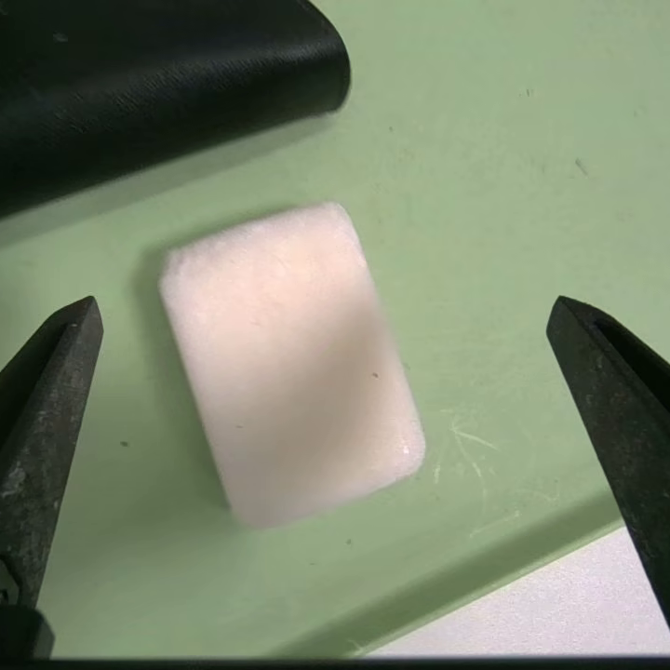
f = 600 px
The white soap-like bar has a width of 0.059 metres.
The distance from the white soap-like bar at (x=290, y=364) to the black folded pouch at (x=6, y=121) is 0.101 metres.
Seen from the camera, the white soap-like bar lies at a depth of 0.169 metres.
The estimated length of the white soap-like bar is 0.084 metres.
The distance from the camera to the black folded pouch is 0.161 metres.
